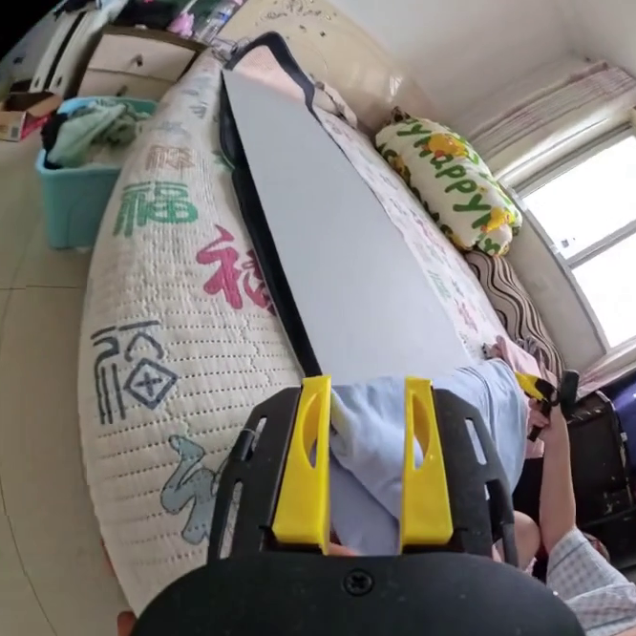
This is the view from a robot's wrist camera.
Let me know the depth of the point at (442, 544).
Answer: It's roughly 1.8 in from the lens.
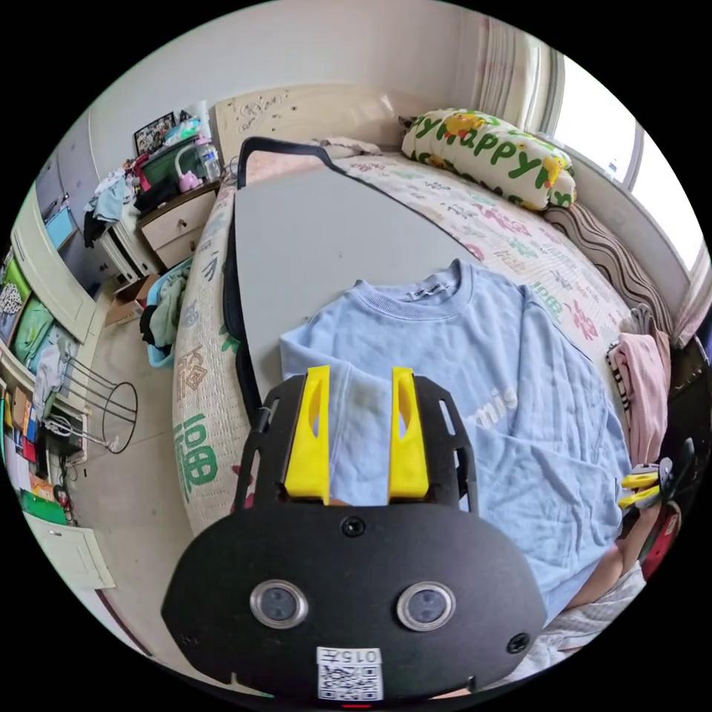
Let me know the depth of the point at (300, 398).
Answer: It's roughly 3.7 in from the lens.
